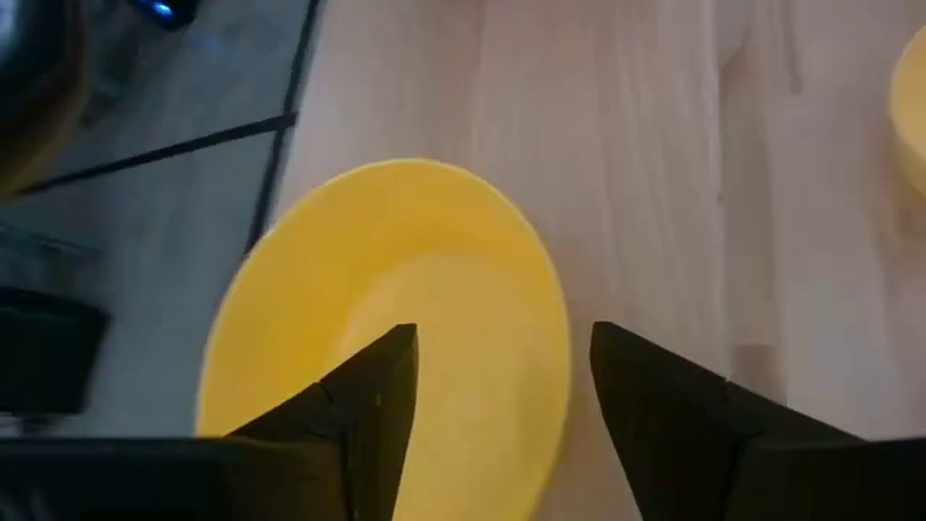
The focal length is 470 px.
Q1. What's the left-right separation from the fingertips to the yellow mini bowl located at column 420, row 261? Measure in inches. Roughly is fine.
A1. Left: 1 inch

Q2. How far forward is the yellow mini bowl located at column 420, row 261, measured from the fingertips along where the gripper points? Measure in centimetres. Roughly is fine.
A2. Around 7 centimetres

